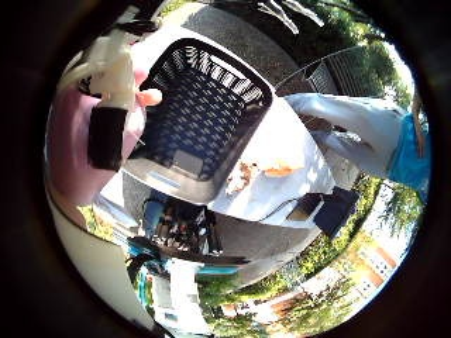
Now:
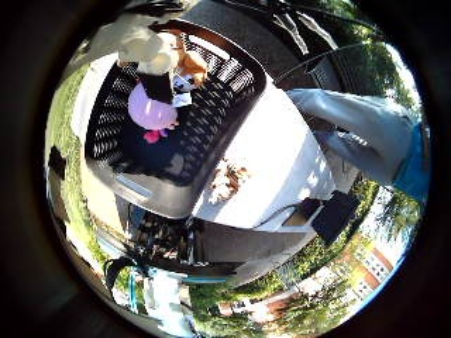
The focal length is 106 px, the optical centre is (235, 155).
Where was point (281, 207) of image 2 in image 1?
[285, 201]
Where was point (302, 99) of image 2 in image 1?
[301, 103]
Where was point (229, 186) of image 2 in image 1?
[242, 178]
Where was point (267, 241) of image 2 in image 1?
[271, 239]
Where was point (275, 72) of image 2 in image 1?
[275, 78]
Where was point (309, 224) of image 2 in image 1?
[311, 219]
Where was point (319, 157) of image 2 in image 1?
[317, 154]
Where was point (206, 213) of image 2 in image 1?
[220, 205]
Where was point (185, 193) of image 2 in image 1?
[206, 186]
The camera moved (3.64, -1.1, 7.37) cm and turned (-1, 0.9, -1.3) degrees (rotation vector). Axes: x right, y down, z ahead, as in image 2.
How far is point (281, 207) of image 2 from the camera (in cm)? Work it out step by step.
Same point in image 1: (285, 201)
Lens distortion: too large to triangulate
Estimated depth: about 51.3 cm
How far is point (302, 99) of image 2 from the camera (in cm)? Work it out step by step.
Same point in image 1: (301, 103)
Lens distortion: too large to triangulate
Estimated depth: about 48.1 cm
